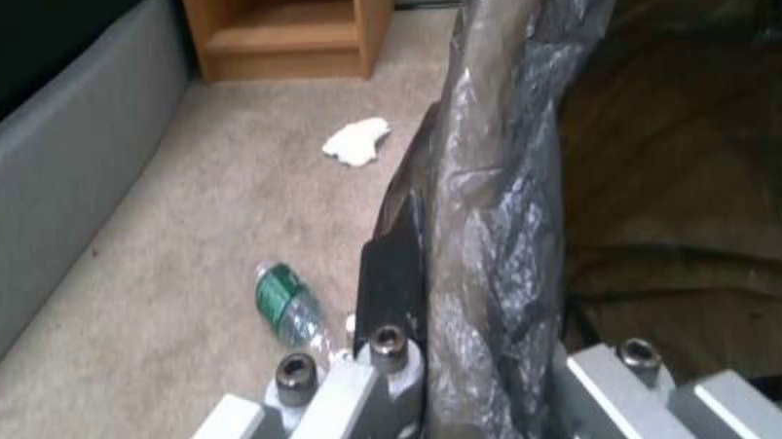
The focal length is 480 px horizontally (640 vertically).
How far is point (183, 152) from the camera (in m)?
0.904
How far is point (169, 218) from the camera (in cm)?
77.8
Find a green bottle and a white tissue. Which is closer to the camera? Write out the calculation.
Green bottle: pixel (288, 307), depth ≈ 57.0 cm
White tissue: pixel (355, 140), depth ≈ 86.7 cm
Comparison: 57.0 < 86.7
Answer: green bottle
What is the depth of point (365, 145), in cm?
85.7
